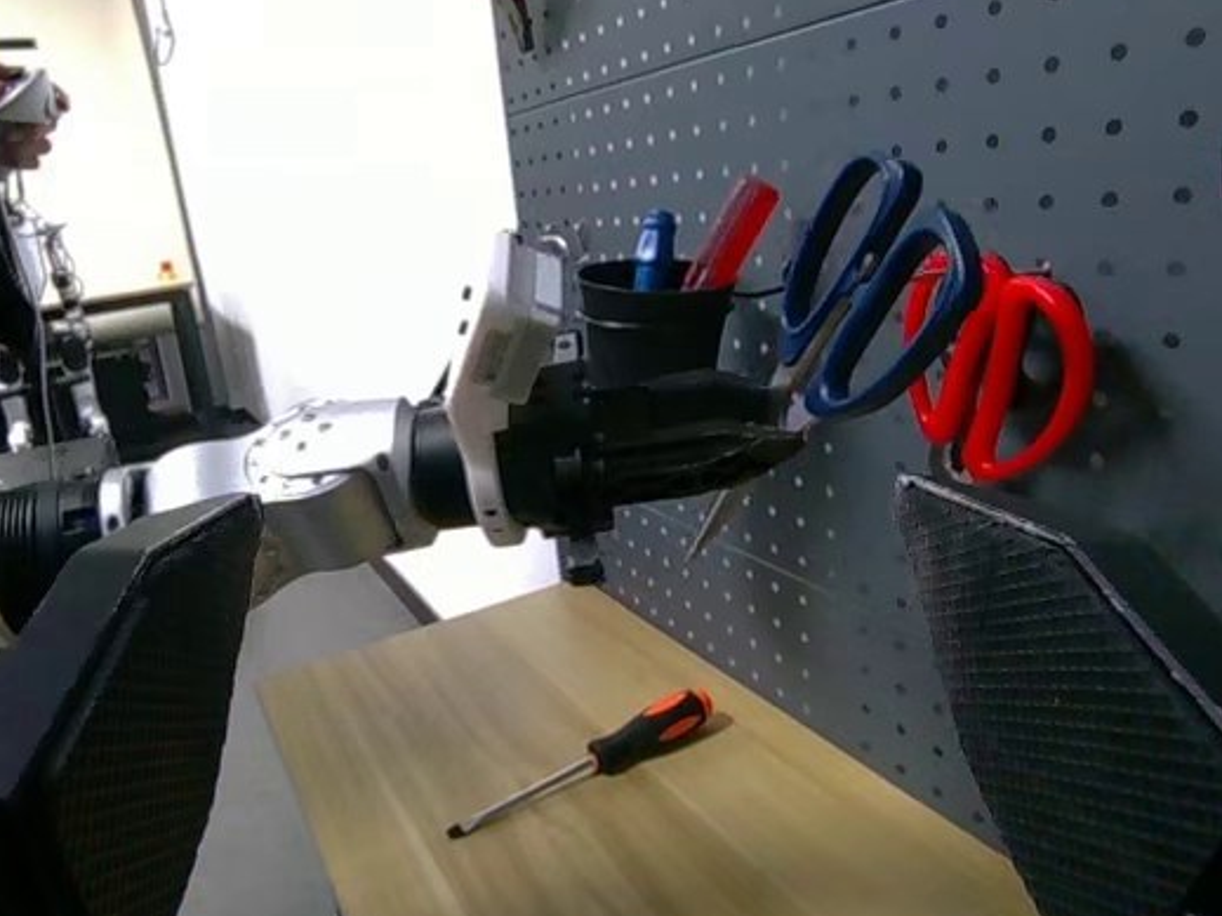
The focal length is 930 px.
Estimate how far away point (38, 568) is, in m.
0.330
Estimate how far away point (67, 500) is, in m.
0.337
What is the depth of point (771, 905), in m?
0.434
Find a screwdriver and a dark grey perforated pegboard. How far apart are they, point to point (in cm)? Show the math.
Screwdriver: pixel (674, 719), depth ≈ 57.1 cm
Dark grey perforated pegboard: pixel (1056, 85), depth ≈ 32.0 cm
Difference in the image plane ≈ 30.3 cm
Depth difference = 57.1 − 32.0 = 25.1 cm
Distance = √(difference in the image plane² + depth difference²) = √(30.3² + 25.1²) = 39.3 cm
